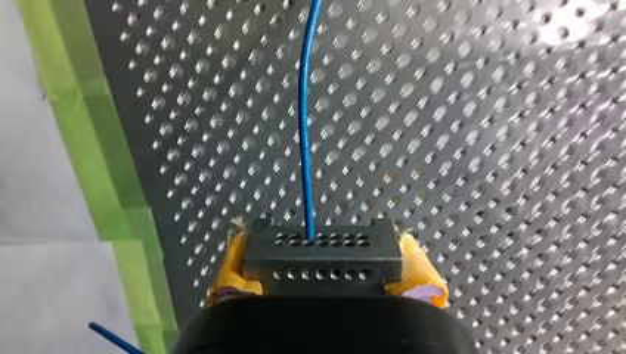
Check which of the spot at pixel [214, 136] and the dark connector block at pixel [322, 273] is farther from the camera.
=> The spot at pixel [214, 136].
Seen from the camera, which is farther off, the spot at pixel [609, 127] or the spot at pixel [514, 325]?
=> The spot at pixel [514, 325].
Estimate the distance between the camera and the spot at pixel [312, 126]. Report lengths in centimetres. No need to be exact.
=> 32 cm.
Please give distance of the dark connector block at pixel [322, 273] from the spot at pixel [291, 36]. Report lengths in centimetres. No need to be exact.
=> 23 cm.
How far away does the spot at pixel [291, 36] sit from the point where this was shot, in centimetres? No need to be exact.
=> 31 cm.
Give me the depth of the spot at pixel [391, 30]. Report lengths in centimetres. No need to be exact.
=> 30 cm.
